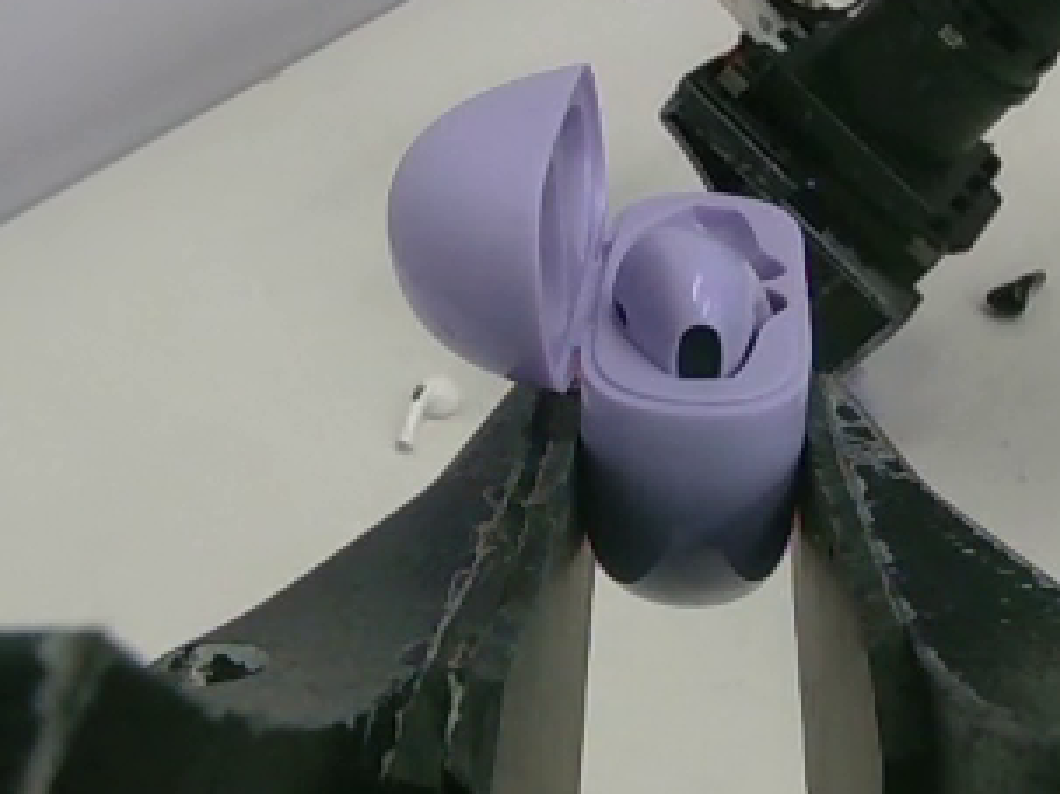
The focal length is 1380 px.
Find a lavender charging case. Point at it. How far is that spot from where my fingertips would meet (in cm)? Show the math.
Where the fingertips would meet: at (694, 407), depth ≈ 14.9 cm
Lavender charging case: at (666, 316), depth ≈ 12.0 cm
Forward = object depth - fingertip depth = 12.0 - 14.9 = -2.9 cm
Right of the fingertips ≈ -0.2 cm
Down from the fingertips ≈ -1.1 cm
Total distance = sqrt(forward^2 + right^2 + down^2) = sqrt((-2.9)^2 + (-0.2)^2 + (-1.1)^2) = 3.1 cm
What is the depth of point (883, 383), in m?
0.528
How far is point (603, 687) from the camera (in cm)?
42.6
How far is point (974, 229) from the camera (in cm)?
44.3
